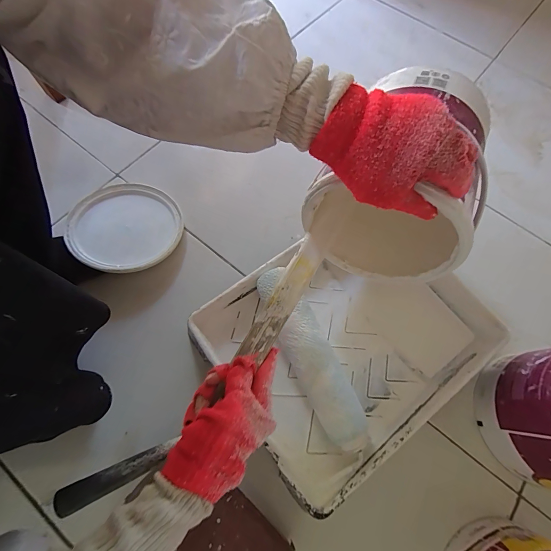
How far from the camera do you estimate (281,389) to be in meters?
0.418

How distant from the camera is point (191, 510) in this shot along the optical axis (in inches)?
9.60

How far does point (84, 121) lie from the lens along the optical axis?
24.58 inches

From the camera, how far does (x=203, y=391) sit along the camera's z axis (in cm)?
30.2

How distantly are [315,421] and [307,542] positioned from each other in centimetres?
29.6

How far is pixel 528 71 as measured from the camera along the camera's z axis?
749 mm

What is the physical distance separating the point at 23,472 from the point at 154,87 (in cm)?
49.6

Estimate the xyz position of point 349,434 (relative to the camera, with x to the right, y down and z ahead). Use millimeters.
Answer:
(85, 181, 355)

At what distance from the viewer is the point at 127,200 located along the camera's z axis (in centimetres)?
53.9

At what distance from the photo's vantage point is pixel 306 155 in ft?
1.783

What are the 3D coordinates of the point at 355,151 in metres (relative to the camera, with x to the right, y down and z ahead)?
(0.063, -0.098, 0.244)

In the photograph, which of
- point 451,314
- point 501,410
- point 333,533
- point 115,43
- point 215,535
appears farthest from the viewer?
point 333,533

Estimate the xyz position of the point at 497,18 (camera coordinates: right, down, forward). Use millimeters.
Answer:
(546, -630, 762)

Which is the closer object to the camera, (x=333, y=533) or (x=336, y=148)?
(x=336, y=148)

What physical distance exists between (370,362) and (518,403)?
17.6cm

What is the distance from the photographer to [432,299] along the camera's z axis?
0.488 m

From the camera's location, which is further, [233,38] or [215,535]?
[215,535]

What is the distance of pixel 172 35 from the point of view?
219mm

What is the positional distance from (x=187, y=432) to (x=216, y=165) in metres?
0.476

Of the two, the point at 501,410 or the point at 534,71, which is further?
the point at 534,71

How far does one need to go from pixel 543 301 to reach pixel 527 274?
5.0cm

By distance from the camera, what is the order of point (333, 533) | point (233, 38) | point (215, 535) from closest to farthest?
point (233, 38) < point (215, 535) < point (333, 533)
